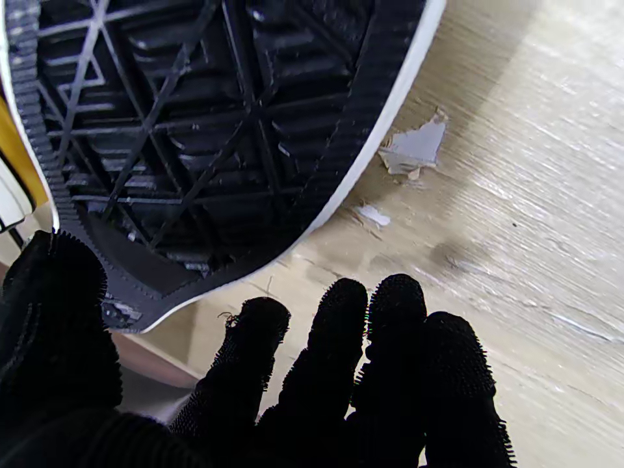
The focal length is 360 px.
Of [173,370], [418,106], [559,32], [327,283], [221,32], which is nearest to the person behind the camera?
[221,32]

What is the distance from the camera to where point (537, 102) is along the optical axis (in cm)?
9.2

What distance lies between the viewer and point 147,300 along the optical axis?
0.12m

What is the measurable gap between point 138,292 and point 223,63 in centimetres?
9.1

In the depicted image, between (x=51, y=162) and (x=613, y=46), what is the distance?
0.13 metres

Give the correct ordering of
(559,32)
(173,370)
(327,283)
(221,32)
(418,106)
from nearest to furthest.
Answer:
1. (221,32)
2. (559,32)
3. (418,106)
4. (327,283)
5. (173,370)

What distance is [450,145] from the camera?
0.349 feet

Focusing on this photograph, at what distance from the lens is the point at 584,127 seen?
3.63 inches

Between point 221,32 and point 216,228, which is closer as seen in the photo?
point 221,32

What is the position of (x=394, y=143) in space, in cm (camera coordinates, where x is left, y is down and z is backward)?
(-2.4, -2.7, -11.2)

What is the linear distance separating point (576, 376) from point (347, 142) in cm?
15.4

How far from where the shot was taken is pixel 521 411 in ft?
0.62

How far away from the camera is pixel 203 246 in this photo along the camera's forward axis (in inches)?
3.71

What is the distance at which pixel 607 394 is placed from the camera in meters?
0.16

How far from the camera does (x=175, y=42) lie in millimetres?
61

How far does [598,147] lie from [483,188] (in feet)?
0.09

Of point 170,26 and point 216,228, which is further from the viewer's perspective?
point 216,228

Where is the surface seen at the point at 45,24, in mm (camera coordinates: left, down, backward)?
(49, -39, -61)

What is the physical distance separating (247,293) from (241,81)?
0.563 ft

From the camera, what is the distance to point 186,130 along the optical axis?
7.1cm

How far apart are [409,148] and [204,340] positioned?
280 millimetres

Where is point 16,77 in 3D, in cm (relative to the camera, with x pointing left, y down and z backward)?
(6.3, -3.3, -6.9)

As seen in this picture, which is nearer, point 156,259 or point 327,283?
point 156,259
